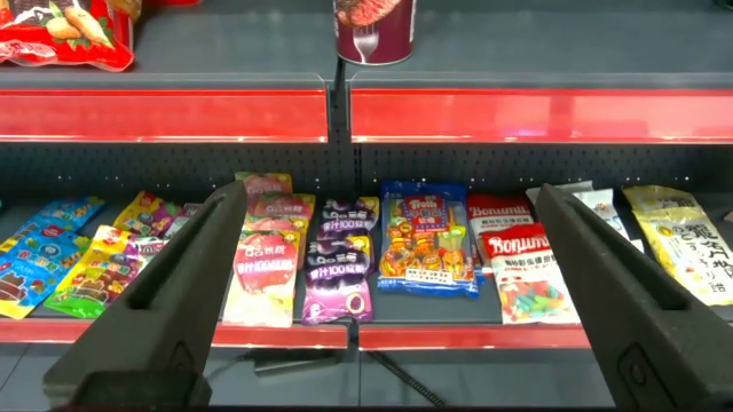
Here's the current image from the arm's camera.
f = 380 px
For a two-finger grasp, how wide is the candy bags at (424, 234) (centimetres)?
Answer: 15.4cm
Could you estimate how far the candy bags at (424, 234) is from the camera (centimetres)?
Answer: 65.7cm
